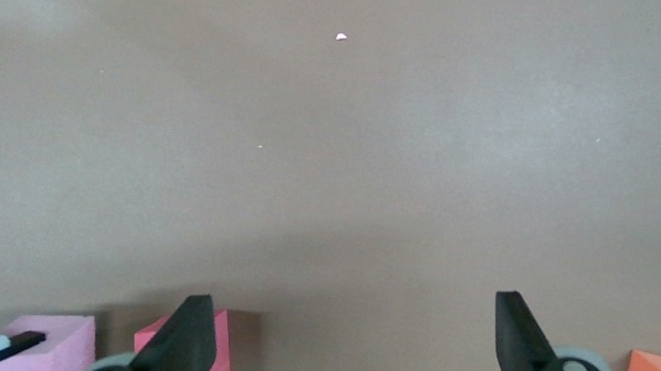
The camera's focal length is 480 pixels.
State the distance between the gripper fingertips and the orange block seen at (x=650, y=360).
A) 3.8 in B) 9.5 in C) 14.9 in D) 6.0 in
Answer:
C
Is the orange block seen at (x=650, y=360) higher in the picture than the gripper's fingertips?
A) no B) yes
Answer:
A
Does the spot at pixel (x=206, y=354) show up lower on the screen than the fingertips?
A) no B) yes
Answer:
B
